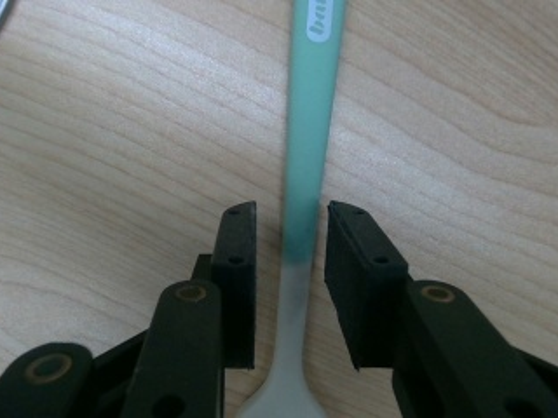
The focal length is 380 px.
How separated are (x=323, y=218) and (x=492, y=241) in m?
0.058

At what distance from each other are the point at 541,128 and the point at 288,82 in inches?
3.17

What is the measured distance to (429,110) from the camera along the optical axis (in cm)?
11.9

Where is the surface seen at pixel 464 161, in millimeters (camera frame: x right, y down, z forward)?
(58, -15, 121)

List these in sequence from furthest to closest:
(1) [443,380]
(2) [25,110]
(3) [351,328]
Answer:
(2) [25,110]
(3) [351,328]
(1) [443,380]

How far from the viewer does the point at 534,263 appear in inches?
4.96

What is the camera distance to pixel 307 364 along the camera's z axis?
0.418ft

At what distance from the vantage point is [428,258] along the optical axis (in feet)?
0.405

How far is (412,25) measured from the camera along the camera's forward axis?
116 mm

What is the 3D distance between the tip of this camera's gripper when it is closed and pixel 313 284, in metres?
0.023

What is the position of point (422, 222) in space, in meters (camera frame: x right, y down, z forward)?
(0.045, 0.004, 0.122)

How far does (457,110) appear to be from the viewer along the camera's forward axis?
0.119 m

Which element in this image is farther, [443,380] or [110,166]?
[110,166]

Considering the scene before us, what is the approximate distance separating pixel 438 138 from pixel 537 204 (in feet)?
0.128

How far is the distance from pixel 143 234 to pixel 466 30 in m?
0.117

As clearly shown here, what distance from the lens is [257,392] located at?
12.6cm

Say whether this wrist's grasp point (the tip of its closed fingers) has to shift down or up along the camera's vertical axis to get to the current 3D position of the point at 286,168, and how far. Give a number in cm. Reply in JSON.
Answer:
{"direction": "up", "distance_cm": 1.9}

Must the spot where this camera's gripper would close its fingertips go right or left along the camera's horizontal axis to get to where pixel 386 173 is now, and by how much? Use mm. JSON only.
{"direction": "right", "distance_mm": 30}

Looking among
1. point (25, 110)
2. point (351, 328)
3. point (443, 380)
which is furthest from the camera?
point (25, 110)

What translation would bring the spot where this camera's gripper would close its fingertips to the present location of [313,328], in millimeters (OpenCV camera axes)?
(8, 33, 13)

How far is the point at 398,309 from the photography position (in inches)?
2.92

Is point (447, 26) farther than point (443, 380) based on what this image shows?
Yes

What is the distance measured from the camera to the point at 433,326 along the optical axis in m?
0.062

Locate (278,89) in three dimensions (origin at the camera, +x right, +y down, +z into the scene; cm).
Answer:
(0.0, -3.6, 11.5)

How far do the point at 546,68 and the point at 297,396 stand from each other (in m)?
0.130

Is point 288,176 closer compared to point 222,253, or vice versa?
point 222,253
